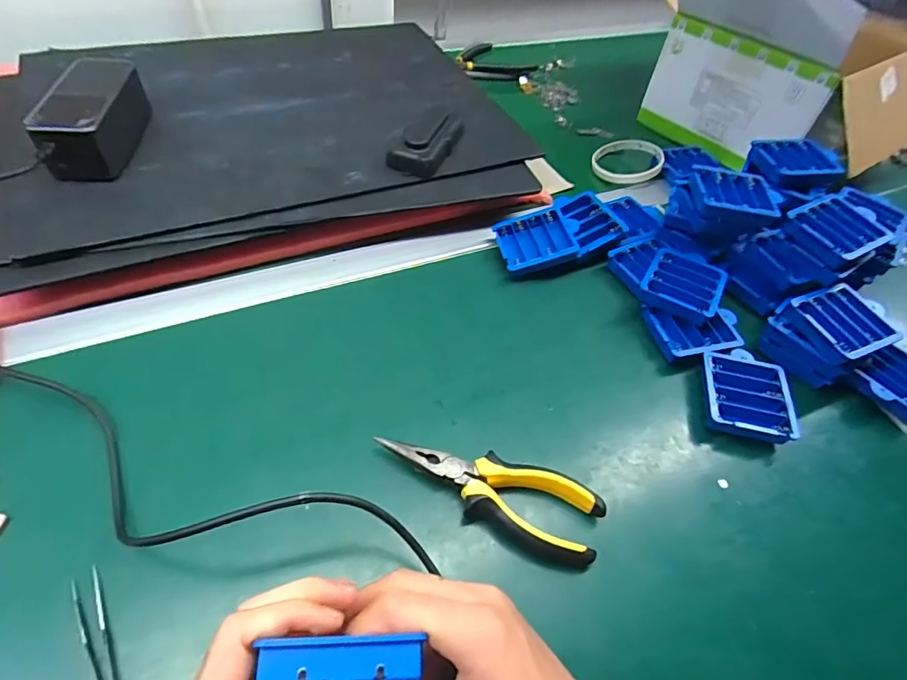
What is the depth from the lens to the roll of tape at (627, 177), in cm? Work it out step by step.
Edges: (591, 162), (664, 162)
Real span parallel to the image plane ≈ 9.1 cm
Span in pixels = 664 - 591 = 73 px
Focal length ≈ 500 px
Depth = focal length × real span / span in pixels = 500 × 9.1 / 73 = 62.3 cm
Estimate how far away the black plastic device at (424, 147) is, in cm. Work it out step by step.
Edges: (448, 112), (402, 173)
Real span parallel to the image plane ≈ 7.8 cm
Span in pixels = √((448 - 402)² + (173 - 112)²) = 76 px
Depth = focal length × real span / span in pixels = 500 × 7.8 / 76 = 51.3 cm
